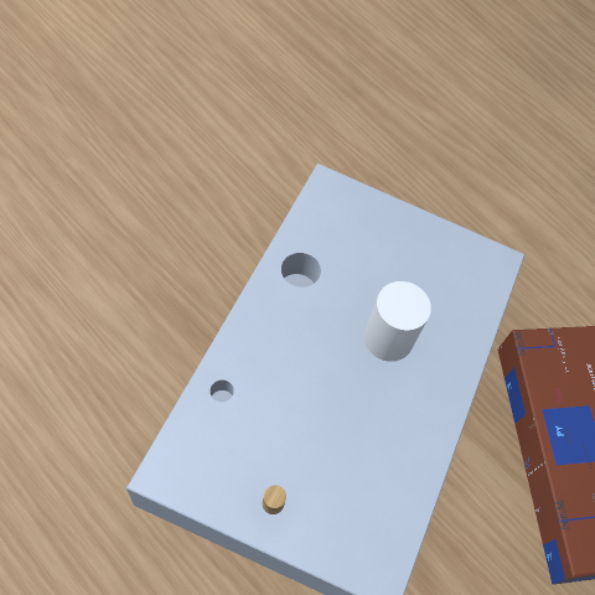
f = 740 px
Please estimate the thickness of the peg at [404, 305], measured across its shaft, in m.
0.02 m.

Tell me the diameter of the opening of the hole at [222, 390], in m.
0.01 m.

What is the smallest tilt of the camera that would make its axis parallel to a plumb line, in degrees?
29°.

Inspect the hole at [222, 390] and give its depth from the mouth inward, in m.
0.01 m.

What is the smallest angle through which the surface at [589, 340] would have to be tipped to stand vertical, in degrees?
90°.

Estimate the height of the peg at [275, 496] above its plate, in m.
0.01 m.

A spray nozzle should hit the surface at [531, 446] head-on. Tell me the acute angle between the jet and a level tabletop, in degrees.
0°.

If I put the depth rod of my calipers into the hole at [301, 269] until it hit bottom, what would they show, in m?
0.02 m.

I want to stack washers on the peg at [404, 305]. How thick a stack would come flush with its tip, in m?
0.03 m.

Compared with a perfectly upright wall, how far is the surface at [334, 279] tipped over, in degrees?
90°.

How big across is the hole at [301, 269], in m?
0.02 m.

